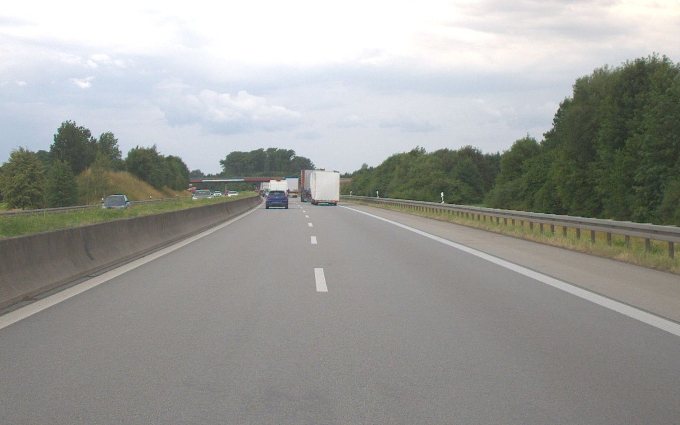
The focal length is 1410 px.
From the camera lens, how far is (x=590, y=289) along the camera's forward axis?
826 inches

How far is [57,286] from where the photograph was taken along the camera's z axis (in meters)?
20.0

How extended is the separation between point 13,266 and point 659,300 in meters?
8.55

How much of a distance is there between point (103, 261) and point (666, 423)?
17056 mm

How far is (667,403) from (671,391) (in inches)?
25.4

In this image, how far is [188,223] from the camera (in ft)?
139

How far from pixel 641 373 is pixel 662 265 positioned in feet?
51.4

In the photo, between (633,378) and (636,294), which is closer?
(633,378)

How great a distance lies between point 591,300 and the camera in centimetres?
1895

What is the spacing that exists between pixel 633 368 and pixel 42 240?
35.6 ft

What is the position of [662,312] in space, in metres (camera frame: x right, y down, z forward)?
(3.95, 1.22, 17.42)

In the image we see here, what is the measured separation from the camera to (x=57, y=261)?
21156 millimetres

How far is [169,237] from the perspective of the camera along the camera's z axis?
3587 centimetres

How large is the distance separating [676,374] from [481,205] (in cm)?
4938

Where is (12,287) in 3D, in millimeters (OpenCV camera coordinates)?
(-4103, 937, 17680)

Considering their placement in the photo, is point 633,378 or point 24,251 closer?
point 633,378

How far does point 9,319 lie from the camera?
1600 cm

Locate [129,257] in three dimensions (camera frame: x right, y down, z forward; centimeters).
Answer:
(-417, 88, 2799)

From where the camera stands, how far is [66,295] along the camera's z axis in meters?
19.2

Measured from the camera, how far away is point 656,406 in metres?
9.82
